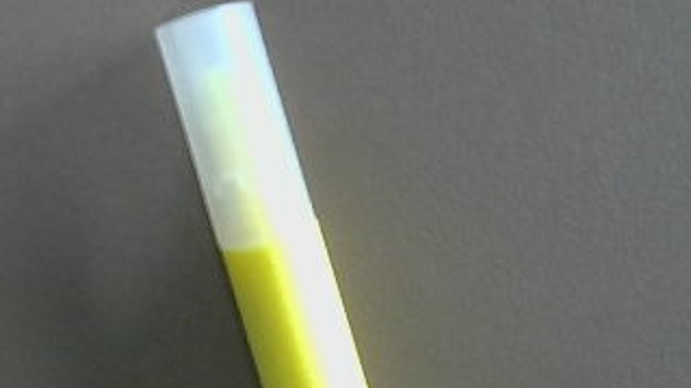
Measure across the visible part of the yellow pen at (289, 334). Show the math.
True size ≈ 1.6 cm
Edges: (249, 347), (348, 317)
Apparent size = √((348 − 249)² + (347 − 317)²) = 103 px
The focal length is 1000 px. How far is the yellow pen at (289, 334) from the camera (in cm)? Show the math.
Distance from the camera = focal length × true size / apparent size = 1000 × 1.6 / 103 = 15.5 cm
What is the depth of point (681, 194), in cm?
16.1
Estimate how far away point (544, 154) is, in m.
0.160
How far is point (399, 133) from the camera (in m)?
0.160
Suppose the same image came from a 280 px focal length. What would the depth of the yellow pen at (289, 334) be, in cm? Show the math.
Distance from the camera = focal length × true size / apparent size = 280 × 1.6 / 103 = 4.3 cm
